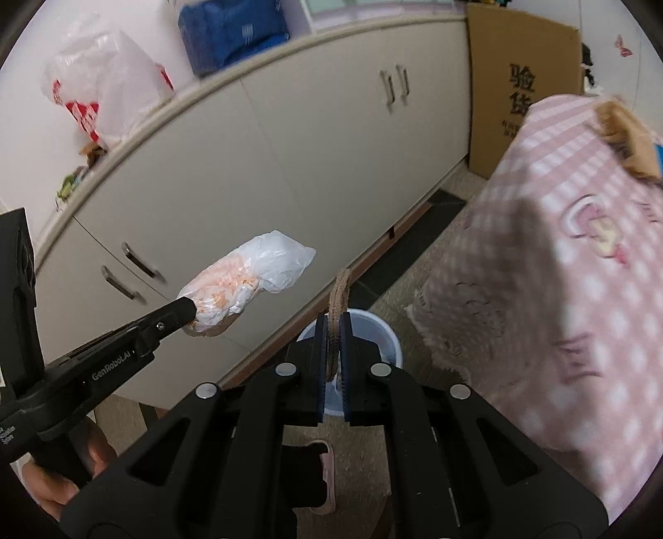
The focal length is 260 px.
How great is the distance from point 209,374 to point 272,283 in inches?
28.66

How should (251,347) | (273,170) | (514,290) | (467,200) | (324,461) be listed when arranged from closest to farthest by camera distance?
(514,290) < (273,170) < (324,461) < (251,347) < (467,200)

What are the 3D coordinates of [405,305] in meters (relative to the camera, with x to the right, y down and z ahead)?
(0.245, 0.170, 0.833)

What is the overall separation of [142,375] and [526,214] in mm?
851

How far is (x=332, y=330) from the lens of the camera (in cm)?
11.4

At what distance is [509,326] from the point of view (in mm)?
191

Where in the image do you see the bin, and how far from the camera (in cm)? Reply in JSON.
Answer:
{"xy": [389, 336], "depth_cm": 52.7}

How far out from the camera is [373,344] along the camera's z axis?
0.097 meters

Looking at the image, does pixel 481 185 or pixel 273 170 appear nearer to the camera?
pixel 273 170

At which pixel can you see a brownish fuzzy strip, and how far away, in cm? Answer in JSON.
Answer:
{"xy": [340, 290], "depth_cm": 13.0}

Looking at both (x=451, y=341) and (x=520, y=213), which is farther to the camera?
(x=451, y=341)

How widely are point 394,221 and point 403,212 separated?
0.055m

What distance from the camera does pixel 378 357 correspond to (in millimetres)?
89

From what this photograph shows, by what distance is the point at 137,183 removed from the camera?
0.327m

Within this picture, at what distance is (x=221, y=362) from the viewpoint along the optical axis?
0.712m

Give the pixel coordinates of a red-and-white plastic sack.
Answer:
(103, 86)

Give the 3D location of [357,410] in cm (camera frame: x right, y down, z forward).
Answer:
(0.7, 4.5, 6.5)

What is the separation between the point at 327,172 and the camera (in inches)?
23.91

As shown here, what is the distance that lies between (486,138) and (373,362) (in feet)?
3.924

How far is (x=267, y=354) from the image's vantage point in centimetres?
83.8
